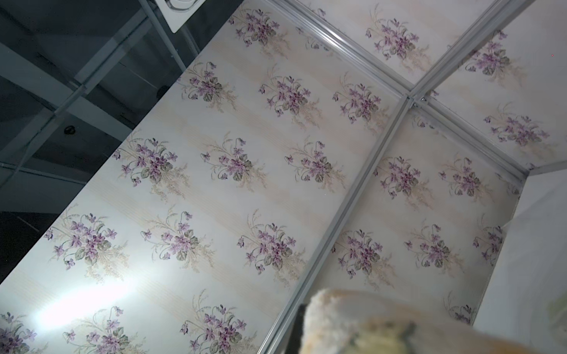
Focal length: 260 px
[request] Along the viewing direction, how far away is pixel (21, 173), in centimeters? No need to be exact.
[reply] 218 cm.
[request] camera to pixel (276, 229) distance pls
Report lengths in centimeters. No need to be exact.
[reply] Pixel (276, 229) sits about 67 cm away.
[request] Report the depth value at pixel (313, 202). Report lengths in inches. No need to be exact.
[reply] Estimated at 27 in.
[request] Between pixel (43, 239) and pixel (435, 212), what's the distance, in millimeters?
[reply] Just about 954 mm.
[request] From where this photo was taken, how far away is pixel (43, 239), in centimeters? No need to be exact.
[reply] Depth: 64 cm.
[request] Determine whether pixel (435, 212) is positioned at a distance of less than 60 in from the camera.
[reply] Yes.
